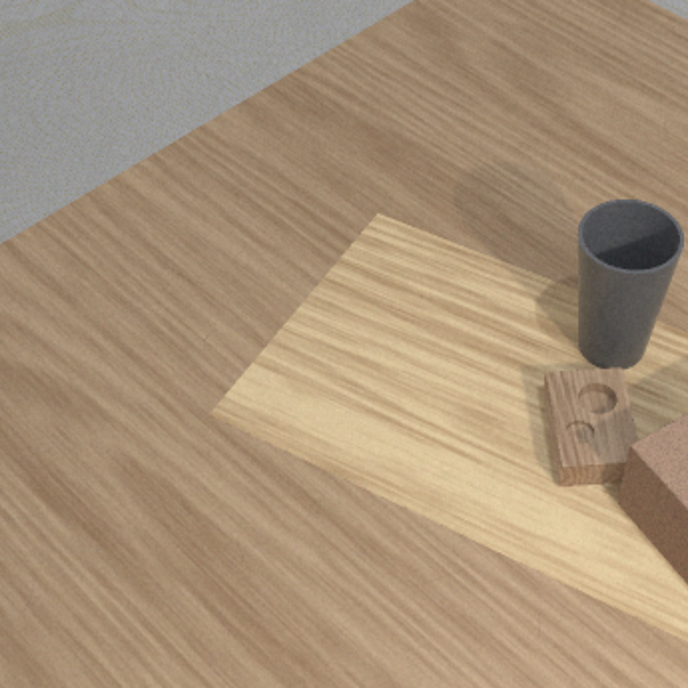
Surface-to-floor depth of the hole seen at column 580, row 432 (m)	0.004
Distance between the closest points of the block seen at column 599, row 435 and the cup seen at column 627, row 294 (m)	0.015
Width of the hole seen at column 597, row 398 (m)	0.027
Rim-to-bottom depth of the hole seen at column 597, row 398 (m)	0.010
